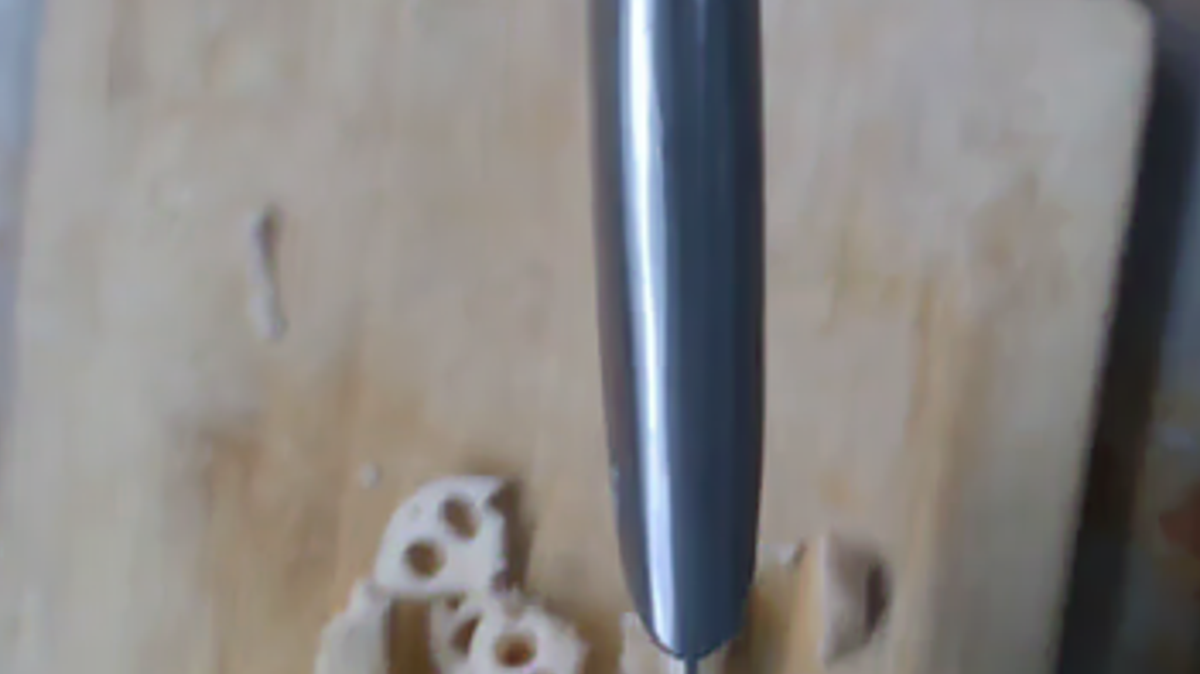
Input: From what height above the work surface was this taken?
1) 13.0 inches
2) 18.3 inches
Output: 1) 13.0 inches
